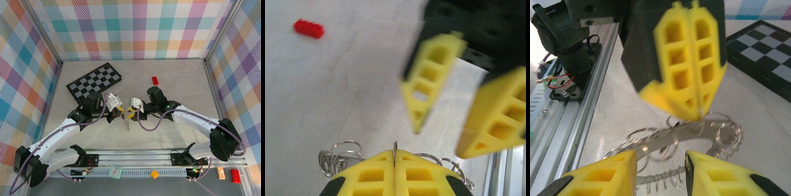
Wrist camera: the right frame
State whether the aluminium rail located at (579,106) appears left or right of the gripper.
1. left 2. right
1
How far do I shift left or right to line up with the black-and-grey checkerboard located at (768,57)?
1. left by 25.0 centimeters 2. right by 25.0 centimeters
2
Quick check: fingertips to the black-and-grey checkerboard located at (768,57), along the approach axis, how far?
1. 7.0 centimeters 2. 30.2 centimeters 3. 14.6 centimeters 4. 3.4 centimeters
2
